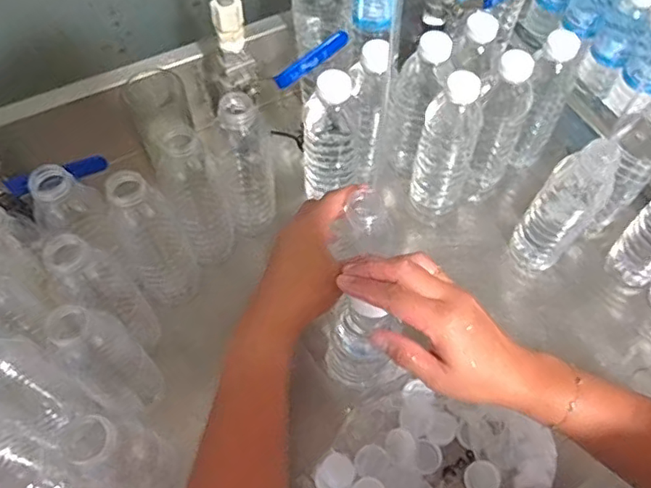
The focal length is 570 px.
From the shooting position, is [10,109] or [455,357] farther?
[10,109]

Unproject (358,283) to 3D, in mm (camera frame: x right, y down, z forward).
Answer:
(24, 28, 400)

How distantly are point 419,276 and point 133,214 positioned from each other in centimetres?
24.1

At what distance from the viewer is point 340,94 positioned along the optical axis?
530mm

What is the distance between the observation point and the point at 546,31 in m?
0.80

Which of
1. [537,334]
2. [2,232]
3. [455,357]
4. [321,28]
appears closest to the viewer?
[455,357]

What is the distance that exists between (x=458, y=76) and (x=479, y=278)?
0.22m

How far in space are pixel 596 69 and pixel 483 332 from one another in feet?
1.73

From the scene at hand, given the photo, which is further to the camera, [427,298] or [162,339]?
[162,339]

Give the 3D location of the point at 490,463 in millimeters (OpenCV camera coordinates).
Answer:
(149, 199, 493)

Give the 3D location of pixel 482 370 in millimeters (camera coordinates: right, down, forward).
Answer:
(109, 88, 382)

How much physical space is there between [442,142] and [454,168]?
0.04m

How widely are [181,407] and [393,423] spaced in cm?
21.0

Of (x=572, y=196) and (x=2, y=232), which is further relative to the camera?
(x=572, y=196)

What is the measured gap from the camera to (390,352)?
39.5 cm

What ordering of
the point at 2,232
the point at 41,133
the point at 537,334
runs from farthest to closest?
1. the point at 41,133
2. the point at 537,334
3. the point at 2,232

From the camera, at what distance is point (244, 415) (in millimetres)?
362

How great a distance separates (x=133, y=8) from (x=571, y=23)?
54.1cm

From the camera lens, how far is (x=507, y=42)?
0.80 m

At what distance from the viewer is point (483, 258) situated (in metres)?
0.63

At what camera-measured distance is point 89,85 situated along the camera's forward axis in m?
0.62

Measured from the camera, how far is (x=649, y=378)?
0.55 meters

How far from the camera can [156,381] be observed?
1.781ft
